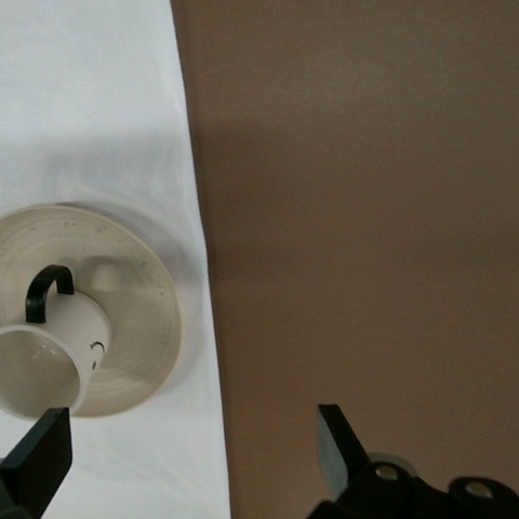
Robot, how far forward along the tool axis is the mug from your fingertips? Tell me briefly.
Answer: I'd say 25.5 cm.
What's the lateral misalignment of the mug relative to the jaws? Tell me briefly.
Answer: Around 17.6 cm to the left.
